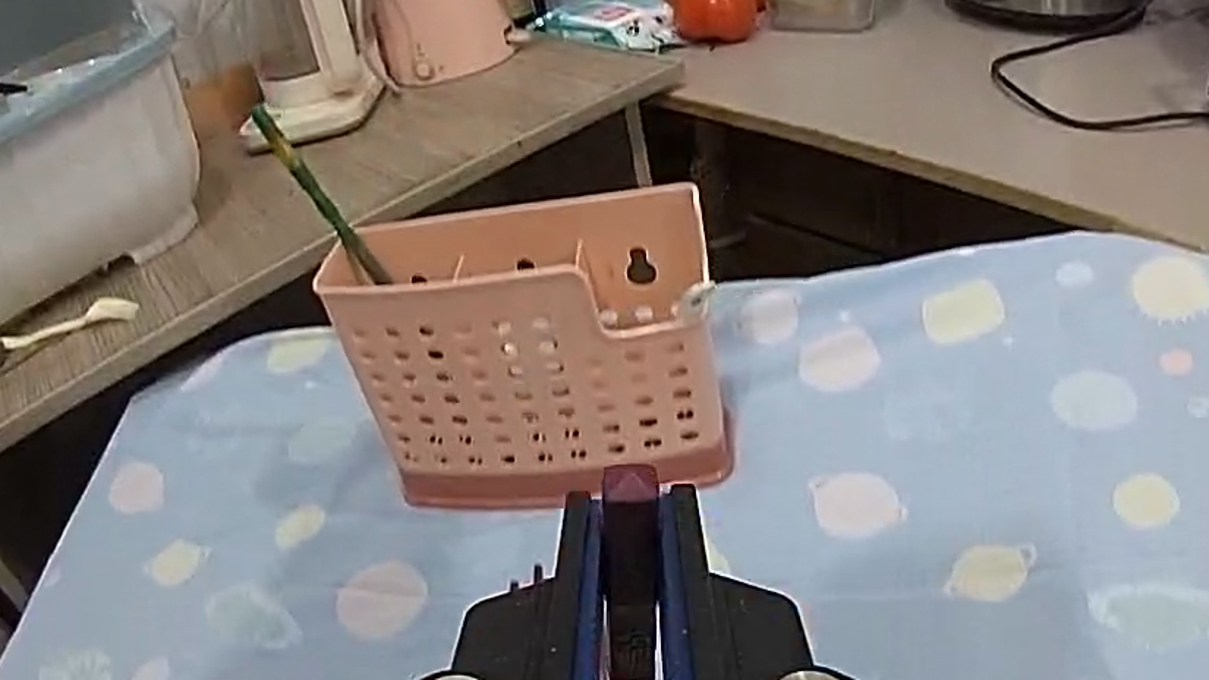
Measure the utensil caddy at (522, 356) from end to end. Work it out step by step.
True size: about 18.1 cm
Edges: (356, 379), (709, 331)
Apparent size = sqrt((709 - 356)^2 + (379 - 331)^2) = 356 px
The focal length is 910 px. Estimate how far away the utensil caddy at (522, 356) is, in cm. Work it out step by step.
Depth = focal length * true size / apparent size = 910 * 18.1 / 356 = 46.3 cm
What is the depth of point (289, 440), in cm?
55.5
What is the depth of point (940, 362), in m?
0.50
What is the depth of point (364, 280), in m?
0.48
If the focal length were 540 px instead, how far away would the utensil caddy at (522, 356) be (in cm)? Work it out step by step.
Depth = focal length * true size / apparent size = 540 * 18.1 / 356 = 27.5 cm
